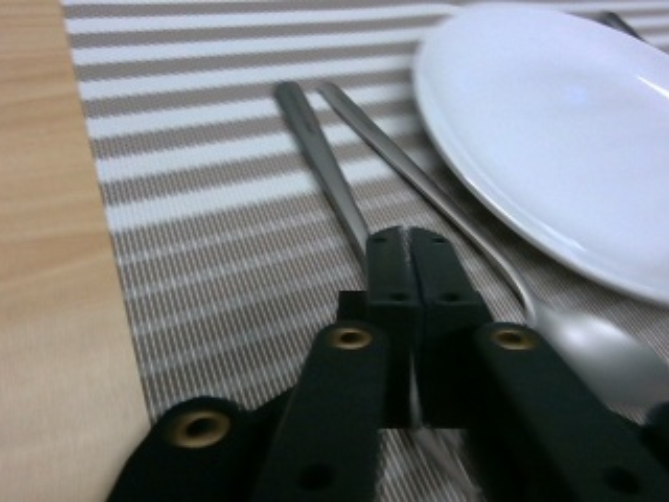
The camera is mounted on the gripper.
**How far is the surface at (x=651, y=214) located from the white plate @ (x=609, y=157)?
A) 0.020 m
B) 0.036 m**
B)

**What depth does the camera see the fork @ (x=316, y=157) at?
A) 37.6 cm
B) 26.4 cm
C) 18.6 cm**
C)

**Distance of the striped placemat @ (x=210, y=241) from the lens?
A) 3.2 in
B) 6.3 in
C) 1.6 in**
B)

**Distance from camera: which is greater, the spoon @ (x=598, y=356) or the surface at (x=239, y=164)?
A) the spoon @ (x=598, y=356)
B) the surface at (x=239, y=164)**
B)

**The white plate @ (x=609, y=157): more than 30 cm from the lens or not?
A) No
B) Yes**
A)

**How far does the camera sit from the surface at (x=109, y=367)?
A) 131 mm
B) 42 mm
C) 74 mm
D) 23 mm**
A)

